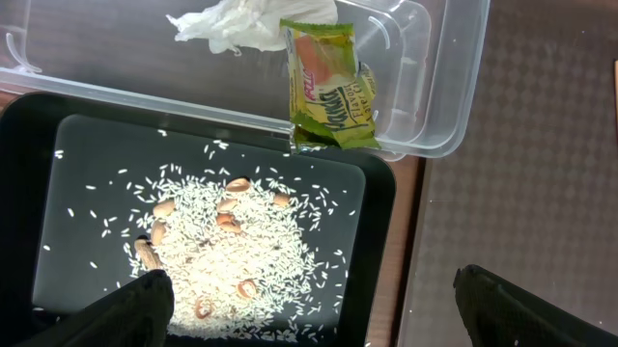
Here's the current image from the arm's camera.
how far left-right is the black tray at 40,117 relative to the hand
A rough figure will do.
19 centimeters to the left

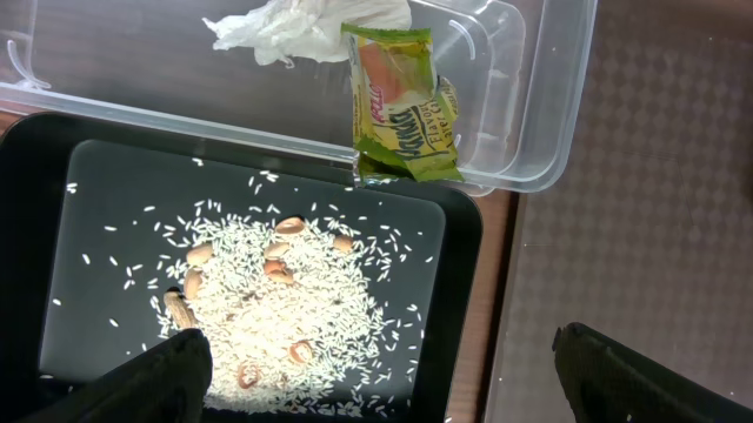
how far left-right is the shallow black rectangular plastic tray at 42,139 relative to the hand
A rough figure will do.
19 centimeters to the left

